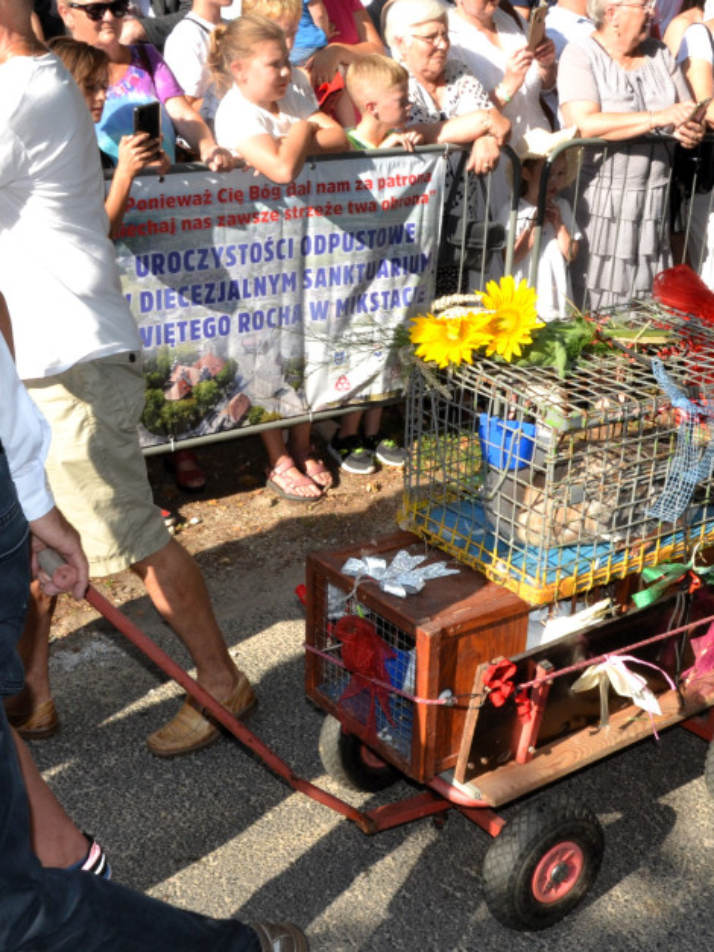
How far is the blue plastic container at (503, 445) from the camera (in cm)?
315.4
